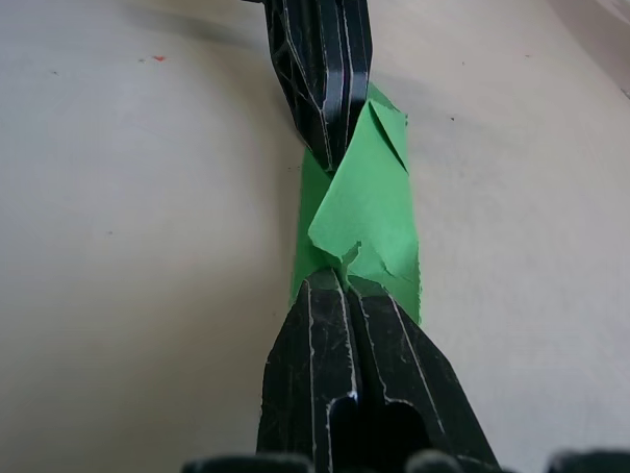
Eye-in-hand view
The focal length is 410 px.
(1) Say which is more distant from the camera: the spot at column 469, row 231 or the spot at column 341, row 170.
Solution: The spot at column 469, row 231
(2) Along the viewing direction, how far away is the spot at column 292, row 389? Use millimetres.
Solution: 60 millimetres
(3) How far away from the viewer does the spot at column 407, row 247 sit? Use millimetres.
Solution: 119 millimetres
